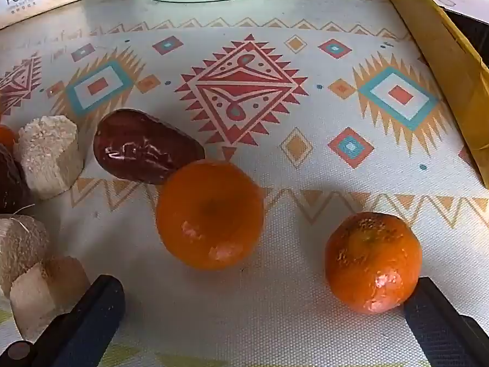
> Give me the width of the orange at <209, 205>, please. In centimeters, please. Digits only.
3.6
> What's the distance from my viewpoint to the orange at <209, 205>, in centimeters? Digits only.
10.4
